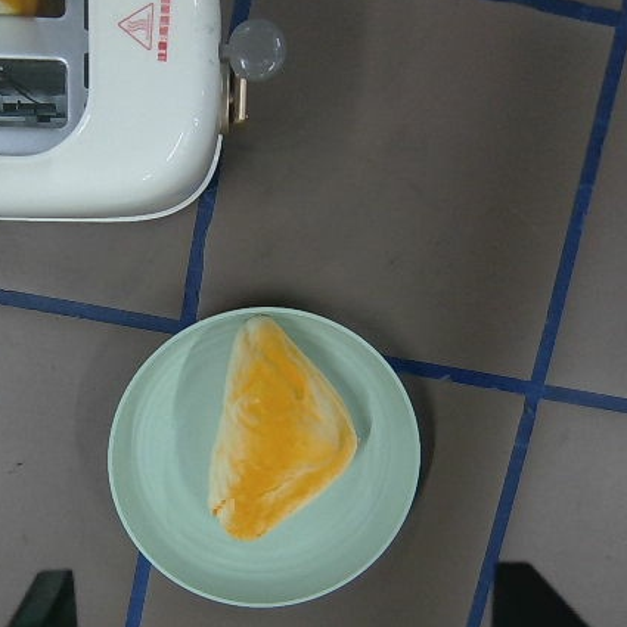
end effector approach distance the toaster @ (93, 111) (cm) = 12.0
sideways move to the toaster @ (93, 111) (cm; use signs: + is right) = -6.5
Cam view up-or-down from the gripper's centerline for the toaster @ (93, 111) = up
